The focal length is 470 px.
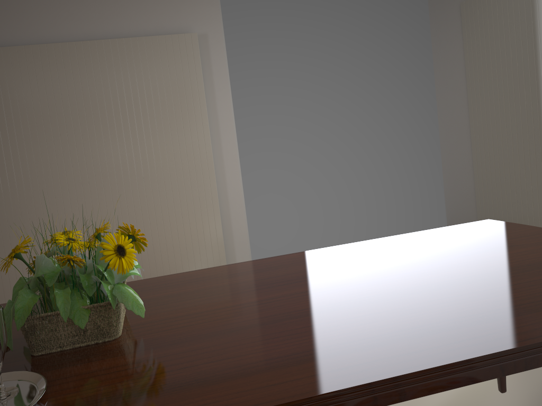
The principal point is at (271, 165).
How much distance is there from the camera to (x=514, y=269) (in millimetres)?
1074

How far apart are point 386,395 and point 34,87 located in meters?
3.50

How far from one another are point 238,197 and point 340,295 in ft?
9.53

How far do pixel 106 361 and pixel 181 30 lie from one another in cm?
325

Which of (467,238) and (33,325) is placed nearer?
(33,325)

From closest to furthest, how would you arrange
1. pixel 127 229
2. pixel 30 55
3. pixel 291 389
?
pixel 291 389 → pixel 127 229 → pixel 30 55

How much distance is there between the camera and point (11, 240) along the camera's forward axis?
11.5ft

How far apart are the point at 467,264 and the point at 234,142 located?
2875 mm

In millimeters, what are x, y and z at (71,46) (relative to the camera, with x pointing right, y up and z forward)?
(-1494, 896, 3507)

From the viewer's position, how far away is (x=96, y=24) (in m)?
3.60

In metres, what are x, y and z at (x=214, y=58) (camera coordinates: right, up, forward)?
(-0.46, 0.87, 3.80)

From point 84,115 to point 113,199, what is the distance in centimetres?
68

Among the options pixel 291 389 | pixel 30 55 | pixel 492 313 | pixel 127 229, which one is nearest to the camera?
pixel 291 389

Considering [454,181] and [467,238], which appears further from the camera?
[454,181]

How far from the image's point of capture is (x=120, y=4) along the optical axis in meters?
3.63

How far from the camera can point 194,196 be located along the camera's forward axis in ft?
12.3

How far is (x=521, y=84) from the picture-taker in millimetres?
3198

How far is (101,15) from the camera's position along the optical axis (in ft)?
11.8

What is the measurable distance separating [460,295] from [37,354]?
85 cm

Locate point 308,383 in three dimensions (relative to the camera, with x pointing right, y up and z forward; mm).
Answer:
(56, -329, 707)

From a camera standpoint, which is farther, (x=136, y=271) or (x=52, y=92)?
(x=52, y=92)

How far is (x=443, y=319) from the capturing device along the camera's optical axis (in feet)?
2.84

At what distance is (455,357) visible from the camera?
731 mm
